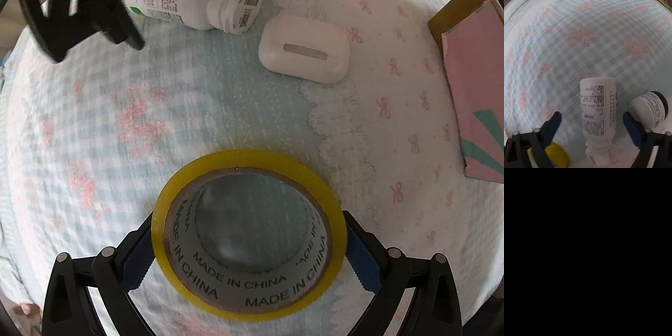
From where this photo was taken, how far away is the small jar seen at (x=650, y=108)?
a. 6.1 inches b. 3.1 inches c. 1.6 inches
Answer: b.
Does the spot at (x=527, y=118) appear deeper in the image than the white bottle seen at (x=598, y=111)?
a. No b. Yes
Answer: b.
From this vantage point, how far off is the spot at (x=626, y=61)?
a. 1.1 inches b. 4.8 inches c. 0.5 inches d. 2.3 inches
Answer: b.
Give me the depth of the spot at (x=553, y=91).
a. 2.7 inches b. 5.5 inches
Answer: b.
